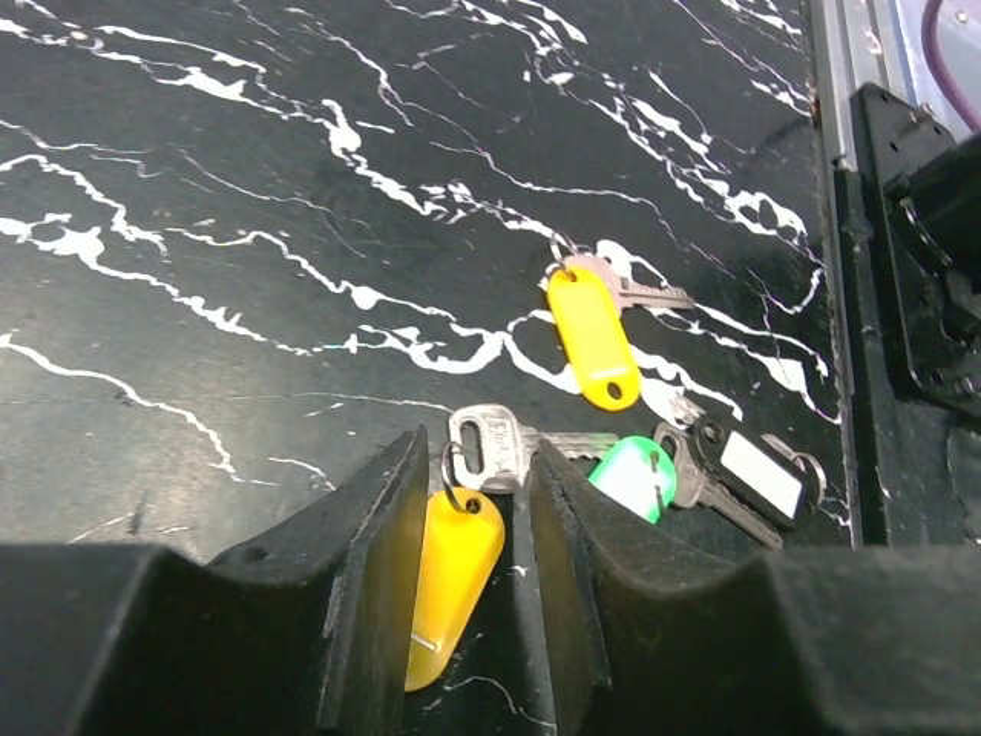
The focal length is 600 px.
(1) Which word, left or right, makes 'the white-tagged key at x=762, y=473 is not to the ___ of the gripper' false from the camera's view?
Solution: Right.
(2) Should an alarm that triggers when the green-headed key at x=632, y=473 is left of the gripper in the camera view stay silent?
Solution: Yes.
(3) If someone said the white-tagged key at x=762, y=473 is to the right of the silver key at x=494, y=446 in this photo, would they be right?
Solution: Yes.
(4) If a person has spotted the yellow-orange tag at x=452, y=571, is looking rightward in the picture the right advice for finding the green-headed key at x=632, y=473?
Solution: Yes.
